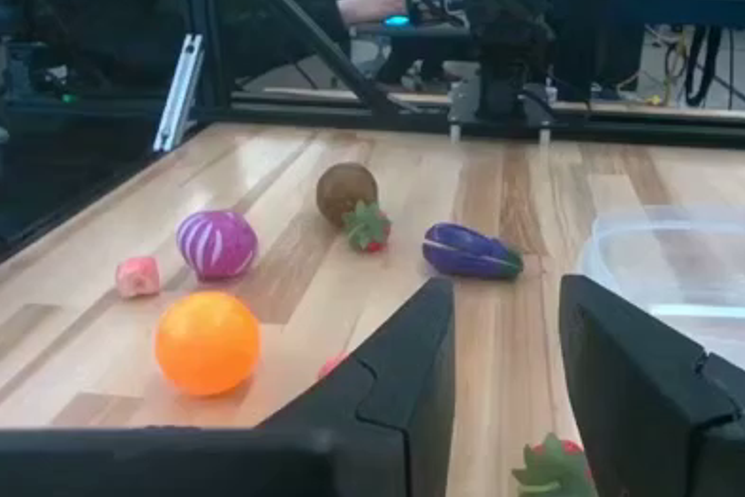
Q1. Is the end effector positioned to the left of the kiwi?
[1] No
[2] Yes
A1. 1

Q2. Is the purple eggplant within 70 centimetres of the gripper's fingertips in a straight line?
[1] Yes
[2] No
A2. 1

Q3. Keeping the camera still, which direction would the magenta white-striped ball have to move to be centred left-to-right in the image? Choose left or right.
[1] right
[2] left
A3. 1

